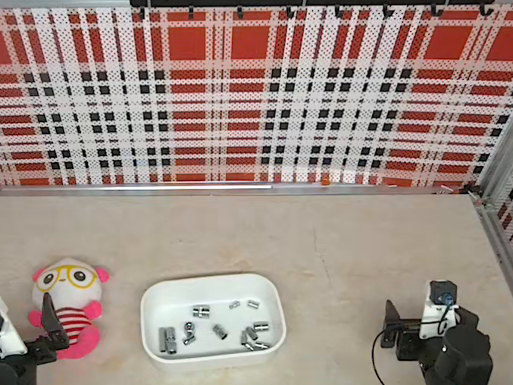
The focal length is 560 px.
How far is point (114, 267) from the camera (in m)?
1.107
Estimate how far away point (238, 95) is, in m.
1.115
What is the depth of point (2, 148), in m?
1.209
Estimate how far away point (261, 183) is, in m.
1.289
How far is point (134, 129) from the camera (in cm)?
117.9
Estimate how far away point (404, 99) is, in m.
1.119
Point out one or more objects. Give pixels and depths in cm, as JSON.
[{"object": "white plastic storage box", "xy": [186, 317], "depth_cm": 101.7}]
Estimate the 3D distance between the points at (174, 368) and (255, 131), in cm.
53.7
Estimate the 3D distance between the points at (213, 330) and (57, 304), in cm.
28.0
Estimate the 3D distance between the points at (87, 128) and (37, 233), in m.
0.246
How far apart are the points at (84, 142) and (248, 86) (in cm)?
37.7
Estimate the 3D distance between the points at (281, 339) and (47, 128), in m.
0.658
